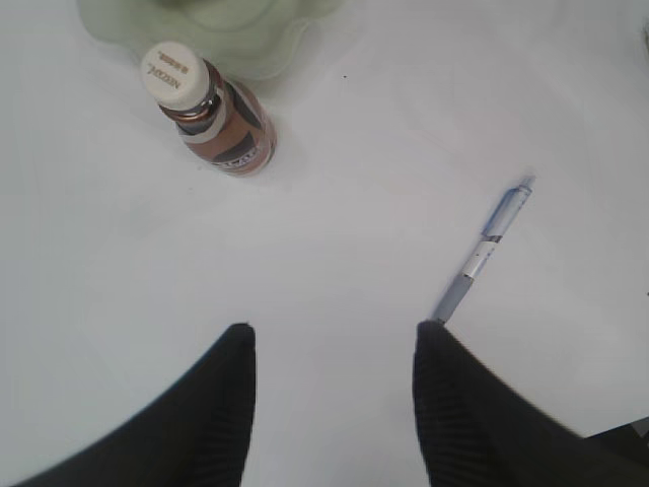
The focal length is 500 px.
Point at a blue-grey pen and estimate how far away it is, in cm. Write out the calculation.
Pixel: (514, 198)
Edge pixels: (436, 320), (529, 176)
Apparent span = √((529 - 436)² + (320 - 176)²) = 171 px
Physical span ≈ 13.6 cm
Distance = focal length × physical span / apparent span = 500 × 13.6 / 171 = 39.8 cm
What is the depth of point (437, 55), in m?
0.41
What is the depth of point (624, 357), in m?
0.39
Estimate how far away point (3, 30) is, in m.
0.43
